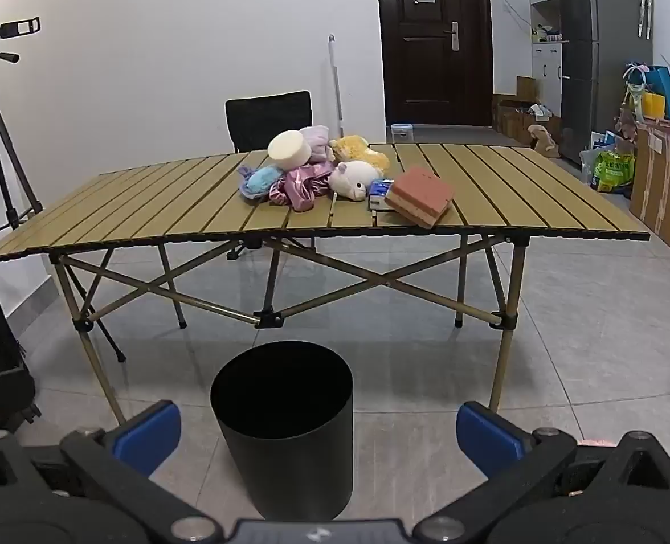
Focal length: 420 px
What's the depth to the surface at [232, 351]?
roughly 1.13 meters
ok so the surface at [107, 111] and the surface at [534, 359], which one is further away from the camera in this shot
the surface at [107, 111]
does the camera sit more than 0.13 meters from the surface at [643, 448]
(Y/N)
N
